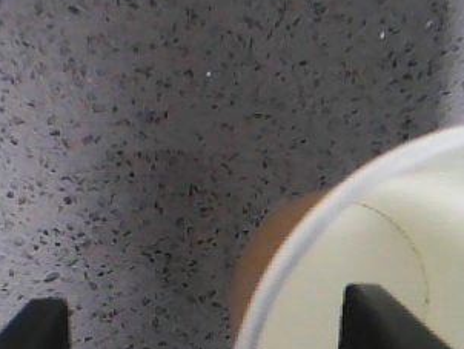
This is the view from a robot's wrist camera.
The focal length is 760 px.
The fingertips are 11 cm off the counter.
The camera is 23 cm above the counter.
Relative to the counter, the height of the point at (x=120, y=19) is 0 cm.
